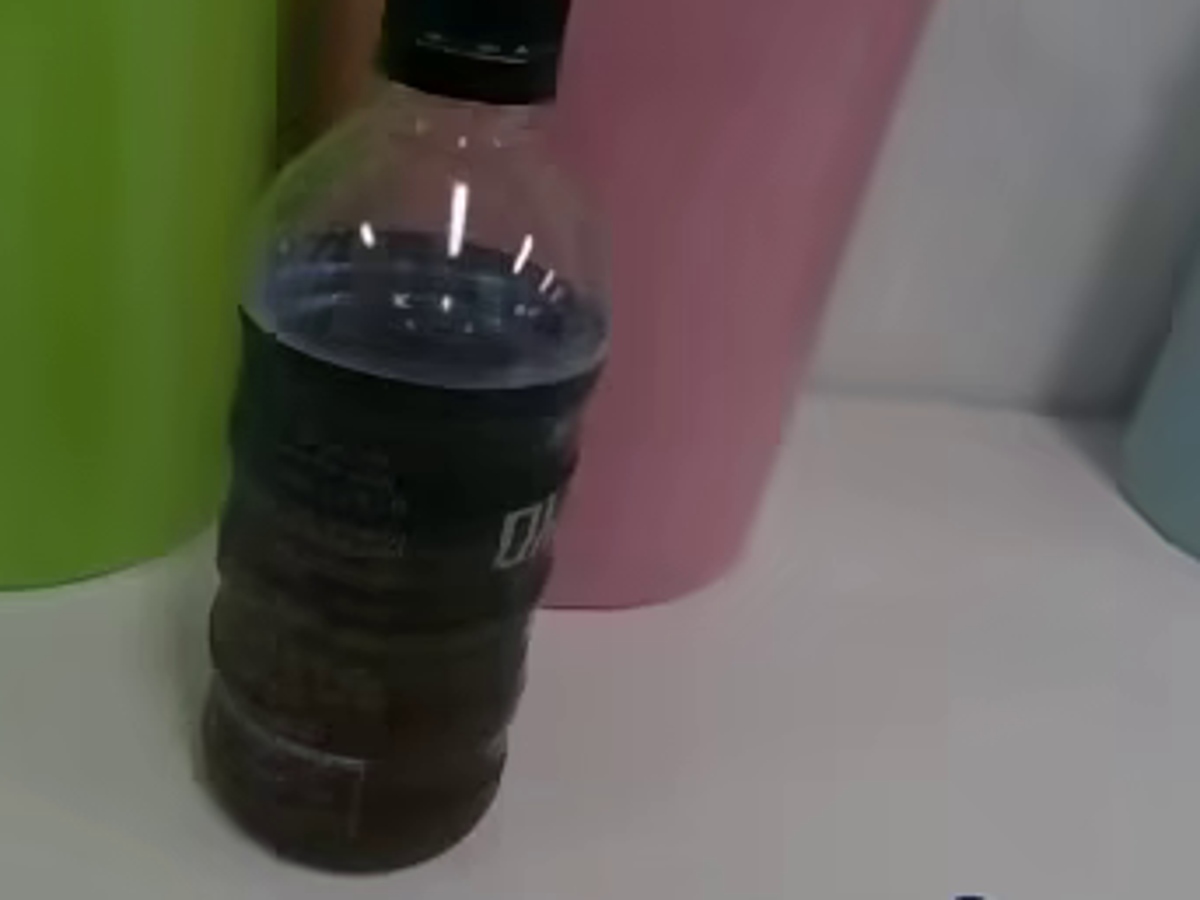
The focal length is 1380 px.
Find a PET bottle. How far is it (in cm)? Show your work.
Position in the image: (397, 457)
Endpoints: (239, 377), (582, 426)
Size in pixels = sqrt((582 - 239)^2 + (426 - 377)^2) = 346 px
Physical size: about 6.4 cm
Depth = focal length * physical size / size in pixels = 1380 * 6.4 / 346 = 25.5 cm
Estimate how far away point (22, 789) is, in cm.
30.4
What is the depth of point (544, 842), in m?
0.313
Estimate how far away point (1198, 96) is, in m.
0.485
